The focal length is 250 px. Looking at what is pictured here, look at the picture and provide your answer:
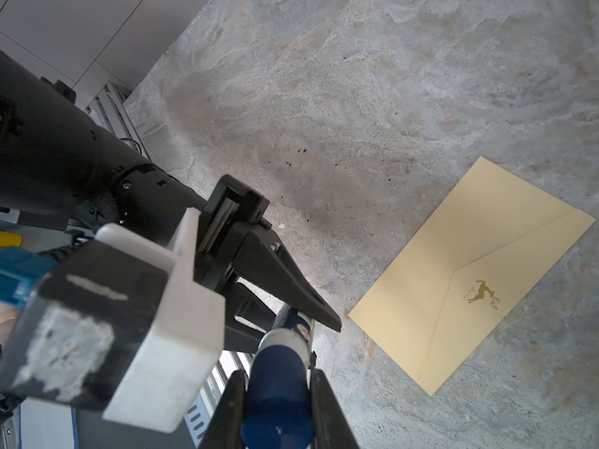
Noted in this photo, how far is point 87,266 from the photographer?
60 millimetres

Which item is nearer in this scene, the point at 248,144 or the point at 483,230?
the point at 483,230

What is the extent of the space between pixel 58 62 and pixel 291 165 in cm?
49.3

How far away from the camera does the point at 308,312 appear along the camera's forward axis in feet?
0.47

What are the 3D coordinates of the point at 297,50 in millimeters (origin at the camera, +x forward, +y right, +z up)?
(400, -6, 244)

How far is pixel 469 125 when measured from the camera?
310 millimetres

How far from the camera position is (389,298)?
11.60 inches

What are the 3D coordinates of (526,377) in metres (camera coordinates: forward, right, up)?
(0.250, 0.216, -0.137)

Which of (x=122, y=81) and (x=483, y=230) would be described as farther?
(x=122, y=81)

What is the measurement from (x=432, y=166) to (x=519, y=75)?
122 millimetres

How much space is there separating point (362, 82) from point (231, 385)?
375 mm

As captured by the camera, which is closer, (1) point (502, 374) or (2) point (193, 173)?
(1) point (502, 374)

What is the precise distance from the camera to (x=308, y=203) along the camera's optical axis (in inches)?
13.65

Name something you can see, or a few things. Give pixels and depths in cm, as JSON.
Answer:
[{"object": "grey marbled desk", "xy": [360, 98], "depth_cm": 35.5}, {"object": "plain yellow-tan paper envelope", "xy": [469, 272], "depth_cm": 27.8}, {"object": "gold deer emblem", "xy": [480, 295], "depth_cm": 27.1}]

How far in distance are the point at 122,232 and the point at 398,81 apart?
36.5 cm

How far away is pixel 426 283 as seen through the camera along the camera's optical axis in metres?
0.29

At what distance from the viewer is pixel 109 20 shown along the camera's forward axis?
1.521 feet

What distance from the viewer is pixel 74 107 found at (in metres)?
0.12
